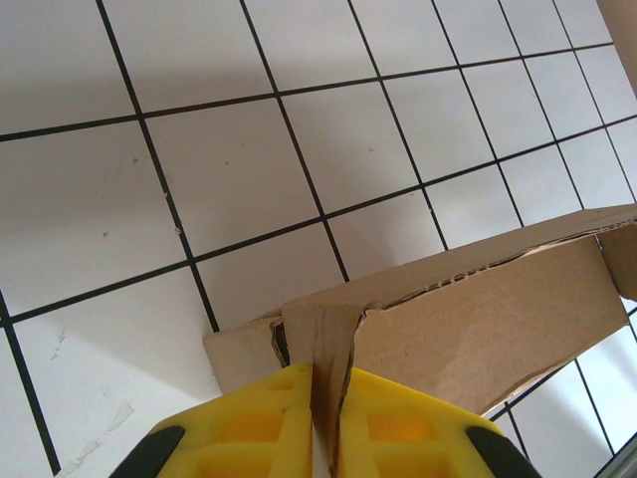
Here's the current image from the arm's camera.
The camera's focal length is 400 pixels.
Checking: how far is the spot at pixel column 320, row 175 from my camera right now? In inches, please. 11.8 in, roughly.
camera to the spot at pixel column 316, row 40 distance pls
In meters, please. Depth: 0.321 m.
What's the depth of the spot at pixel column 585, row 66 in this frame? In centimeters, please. About 47.5 cm from the camera.
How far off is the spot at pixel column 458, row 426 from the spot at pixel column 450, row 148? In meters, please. Somewhere around 0.332 m.
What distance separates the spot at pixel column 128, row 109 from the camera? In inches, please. It's 9.9 in away.
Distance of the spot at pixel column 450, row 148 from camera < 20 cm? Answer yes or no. no
